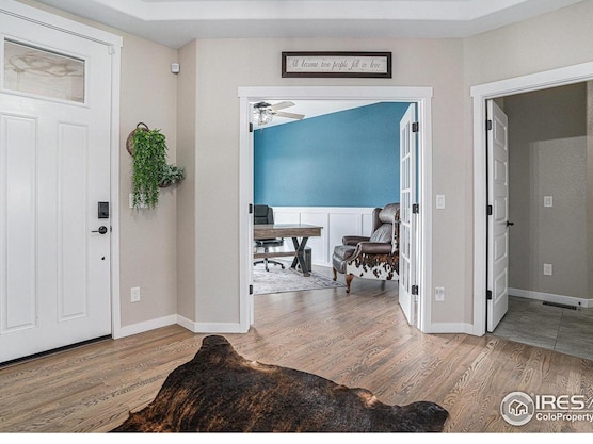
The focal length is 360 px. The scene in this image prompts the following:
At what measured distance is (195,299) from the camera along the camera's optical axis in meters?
3.09

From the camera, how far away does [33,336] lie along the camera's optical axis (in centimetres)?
248

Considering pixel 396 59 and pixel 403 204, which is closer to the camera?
pixel 396 59

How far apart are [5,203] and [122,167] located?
0.83 metres

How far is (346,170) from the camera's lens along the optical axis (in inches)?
241

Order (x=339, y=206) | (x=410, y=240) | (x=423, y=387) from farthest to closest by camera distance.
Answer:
(x=339, y=206) > (x=410, y=240) > (x=423, y=387)

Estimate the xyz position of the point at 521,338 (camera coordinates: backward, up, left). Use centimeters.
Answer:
(-299, -95, -184)

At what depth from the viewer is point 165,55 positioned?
3.17 meters

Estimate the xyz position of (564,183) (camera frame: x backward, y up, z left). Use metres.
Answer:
(-4.02, 0.42, -2.96)

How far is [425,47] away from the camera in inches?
119

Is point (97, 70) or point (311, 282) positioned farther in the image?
point (311, 282)

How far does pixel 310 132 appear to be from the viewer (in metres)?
6.65

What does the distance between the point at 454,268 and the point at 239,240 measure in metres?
1.85

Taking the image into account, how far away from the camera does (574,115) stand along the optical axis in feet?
13.1

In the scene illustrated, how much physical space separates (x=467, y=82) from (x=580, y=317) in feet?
8.29

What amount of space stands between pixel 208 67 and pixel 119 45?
2.32 ft

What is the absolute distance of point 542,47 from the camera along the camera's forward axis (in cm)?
267

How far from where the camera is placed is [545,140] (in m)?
4.13

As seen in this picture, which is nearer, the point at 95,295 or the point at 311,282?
the point at 95,295

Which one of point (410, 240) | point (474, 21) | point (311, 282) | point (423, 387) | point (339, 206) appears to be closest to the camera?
point (423, 387)

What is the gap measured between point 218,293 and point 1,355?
1.49 m

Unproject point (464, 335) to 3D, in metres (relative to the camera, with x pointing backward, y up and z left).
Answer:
(-3.03, -0.95, -1.40)

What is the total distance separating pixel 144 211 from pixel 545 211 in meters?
4.27
